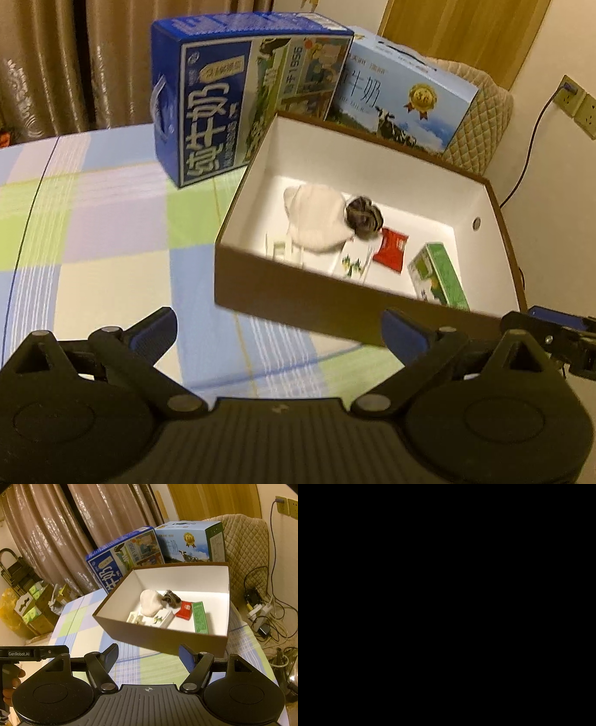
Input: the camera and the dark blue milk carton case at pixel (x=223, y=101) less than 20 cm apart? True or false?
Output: false
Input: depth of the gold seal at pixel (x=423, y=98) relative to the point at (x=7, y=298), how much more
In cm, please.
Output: 17.6
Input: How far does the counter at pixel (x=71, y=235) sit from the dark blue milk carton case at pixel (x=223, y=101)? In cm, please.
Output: 26.6
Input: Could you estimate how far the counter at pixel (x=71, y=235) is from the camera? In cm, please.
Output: 34.8
